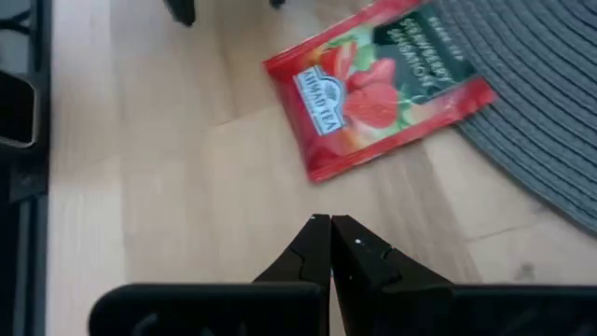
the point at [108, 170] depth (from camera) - 156 mm
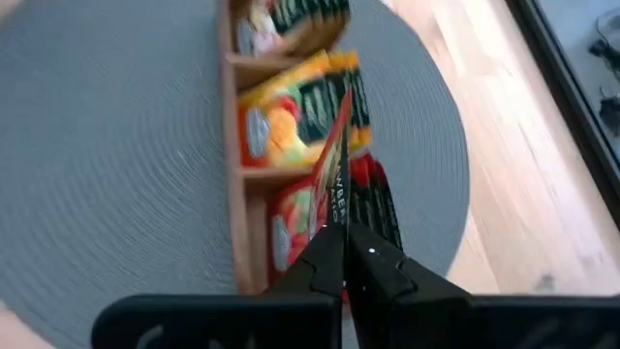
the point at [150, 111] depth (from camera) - 232 mm
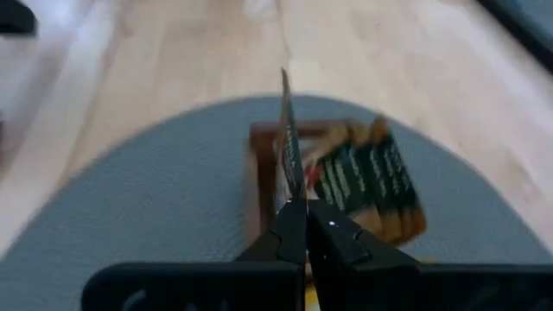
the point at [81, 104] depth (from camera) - 261 mm
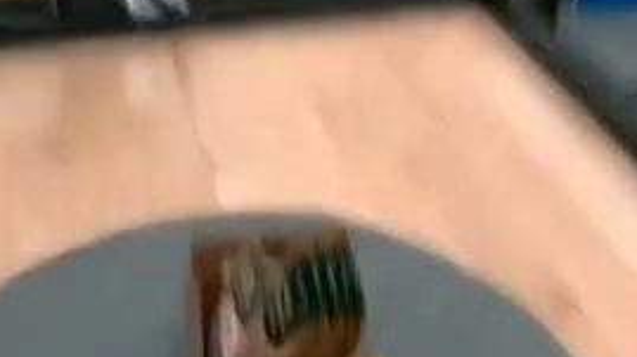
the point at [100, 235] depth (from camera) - 475 mm
